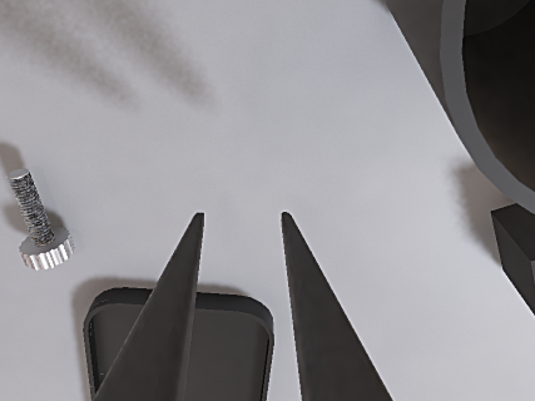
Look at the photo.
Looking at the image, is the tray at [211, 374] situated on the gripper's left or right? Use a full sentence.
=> With the gripper as reference, the tray sits to the left.
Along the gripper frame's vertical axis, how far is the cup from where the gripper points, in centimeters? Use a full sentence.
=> To bring the jaws onto the cup vertically in the wrist view, the gripper should travel 5.1 centimetres up.
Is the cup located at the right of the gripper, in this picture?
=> Yes.
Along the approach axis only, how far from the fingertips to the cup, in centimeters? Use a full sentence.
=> Ignoring sideways offset, the cup is ahead of the fingertips along the gripper's axis by 1.7 centimetres.
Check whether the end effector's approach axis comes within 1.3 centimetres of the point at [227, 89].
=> No.
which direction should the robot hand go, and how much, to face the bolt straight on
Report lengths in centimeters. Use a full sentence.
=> Along its own axes, the gripper should go toward the bolt by 7.6 centimetres left and 2.7 centimetres down.
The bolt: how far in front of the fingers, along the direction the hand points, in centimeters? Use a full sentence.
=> The forward offset of the bolt from the gripper's fingertips along the gripper's pointing direction is 2.7 centimetres.
